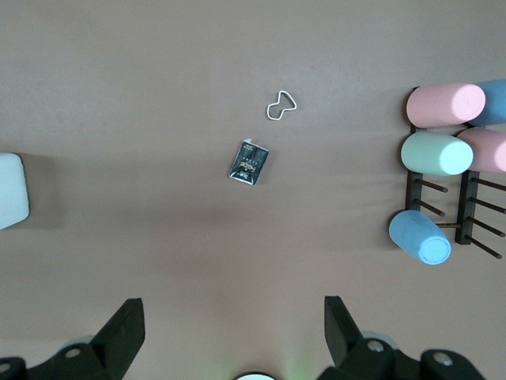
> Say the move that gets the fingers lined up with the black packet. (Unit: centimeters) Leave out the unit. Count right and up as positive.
[0.9, 7.7]
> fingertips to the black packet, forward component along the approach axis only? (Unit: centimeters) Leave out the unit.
44.0
